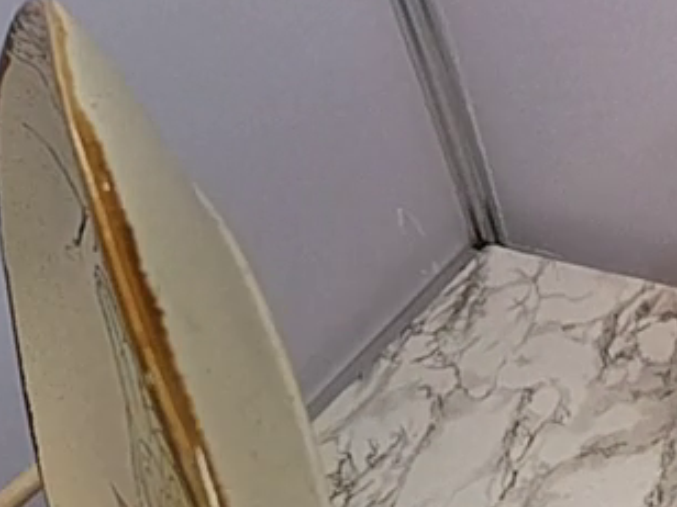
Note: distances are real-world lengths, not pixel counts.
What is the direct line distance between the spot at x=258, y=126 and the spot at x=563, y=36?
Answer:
about 304 mm
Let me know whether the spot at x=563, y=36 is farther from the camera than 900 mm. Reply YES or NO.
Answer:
NO
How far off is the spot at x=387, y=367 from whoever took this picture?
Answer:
about 761 mm
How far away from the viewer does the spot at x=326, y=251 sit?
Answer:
about 754 mm
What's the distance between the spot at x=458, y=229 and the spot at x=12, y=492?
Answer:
about 594 mm
